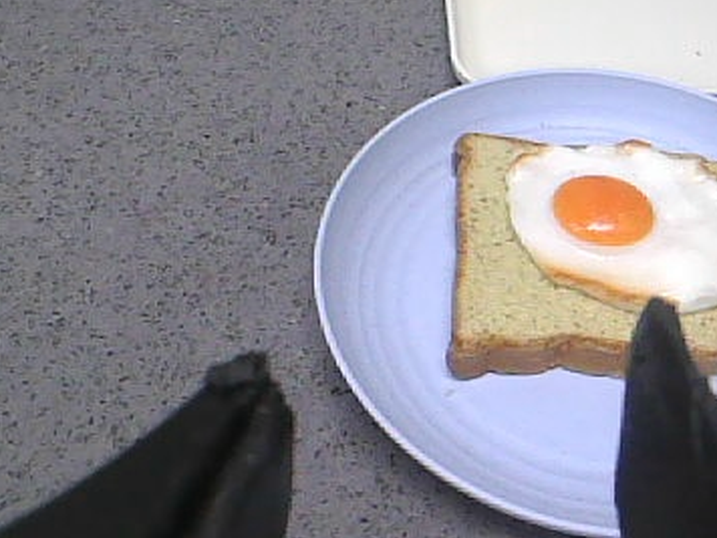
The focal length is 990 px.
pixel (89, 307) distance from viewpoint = 0.403 m.
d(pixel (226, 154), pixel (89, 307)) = 0.097 m.
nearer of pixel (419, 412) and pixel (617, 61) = Pixel (419, 412).
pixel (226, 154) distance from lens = 0.457 m.
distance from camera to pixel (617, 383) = 0.368 m.
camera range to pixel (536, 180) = 0.397 m.
